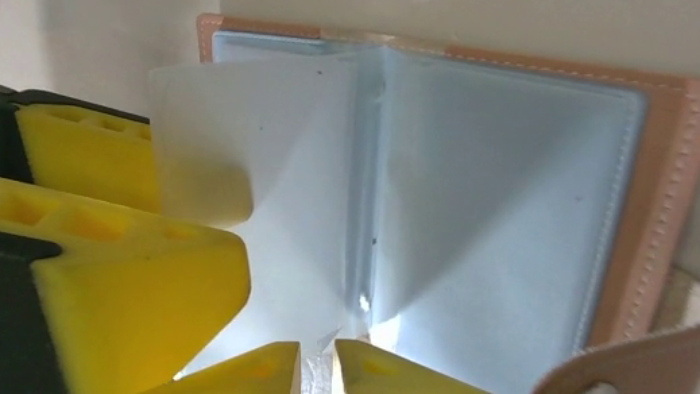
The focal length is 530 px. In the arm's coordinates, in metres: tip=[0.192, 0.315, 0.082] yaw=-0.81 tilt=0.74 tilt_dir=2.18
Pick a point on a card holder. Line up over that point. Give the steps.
Card holder: pixel (515, 205)
Going straight down, the gripper lands at: (477, 247)
Offset right in the image ≈ 0.008 m
Offset up in the image ≈ 0.014 m
Image right, in the arm's axes = (cos(yaw), sin(yaw)) = (cos(-0.81), sin(-0.81)) = (0.689, -0.724)
Image up, in the arm's axes = (-sin(yaw), cos(yaw)) = (0.724, 0.689)
Move = offset right × image right + offset up × image up = 0.008 × (0.689, -0.724) + 0.014 × (0.724, 0.689) = (0.016, 0.004) m
Target = tip + move = (0.192, 0.315) + (0.016, 0.004) = (0.208, 0.319) m
Length of the move = √(0.016² + 0.004²) = 0.016 m
Lined up before moving (within 0.02 m)? 0.016 < 0.02, so yes
